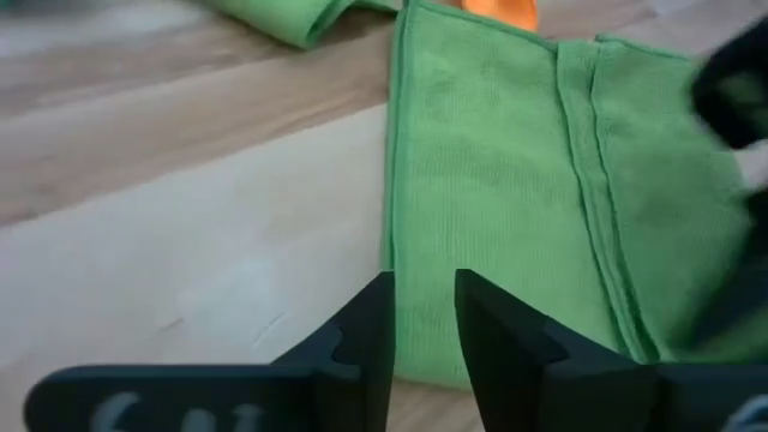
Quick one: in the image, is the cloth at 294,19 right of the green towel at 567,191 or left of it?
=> left
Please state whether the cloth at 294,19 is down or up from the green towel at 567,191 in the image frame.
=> up
